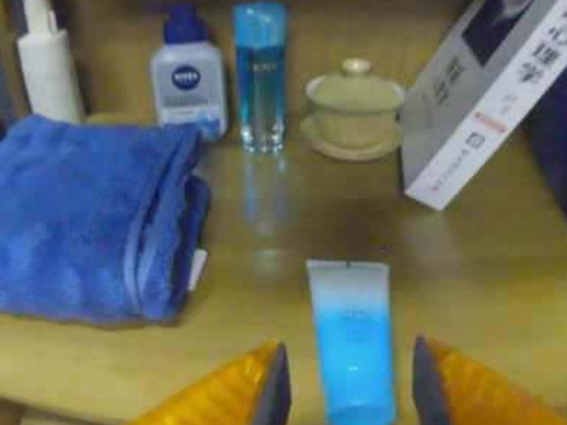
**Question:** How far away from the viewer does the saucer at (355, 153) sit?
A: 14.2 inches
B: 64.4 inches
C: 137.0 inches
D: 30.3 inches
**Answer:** A: 14.2 inches

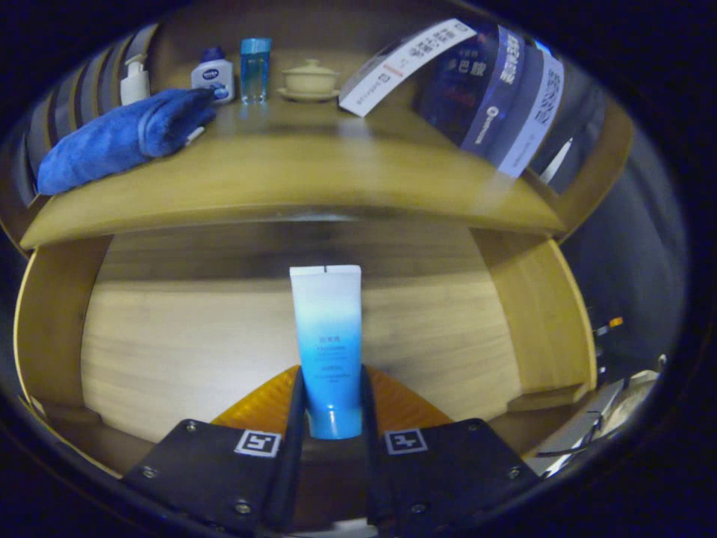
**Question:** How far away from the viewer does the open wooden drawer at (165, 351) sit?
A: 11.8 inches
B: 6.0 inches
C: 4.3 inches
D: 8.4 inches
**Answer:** B: 6.0 inches

